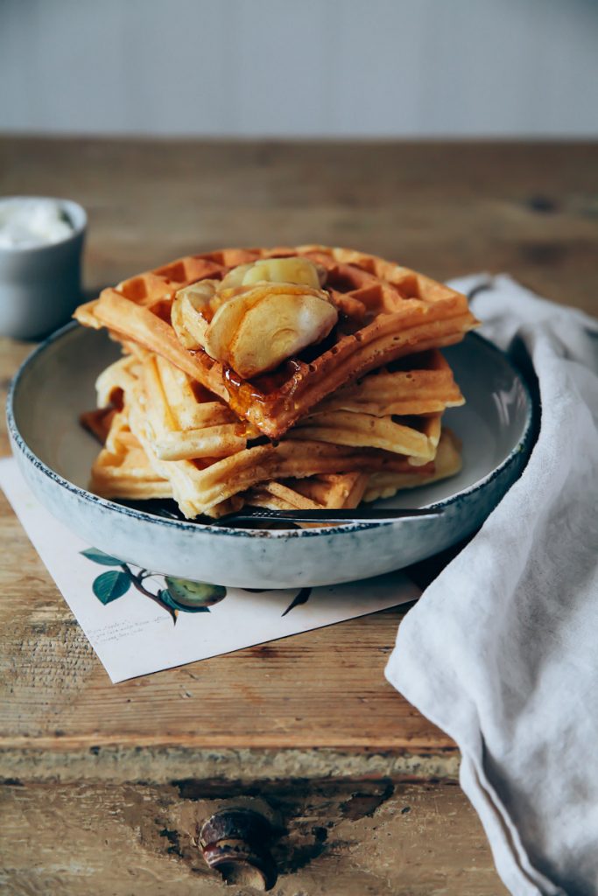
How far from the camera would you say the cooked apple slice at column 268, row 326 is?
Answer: ~22 inches.
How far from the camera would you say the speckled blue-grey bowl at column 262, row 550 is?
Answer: ~21 inches.
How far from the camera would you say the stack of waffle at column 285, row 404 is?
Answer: ~22 inches.
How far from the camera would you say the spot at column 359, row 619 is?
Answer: ~23 inches.
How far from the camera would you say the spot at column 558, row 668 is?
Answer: ~21 inches.
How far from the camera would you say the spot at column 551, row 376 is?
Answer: ~26 inches.
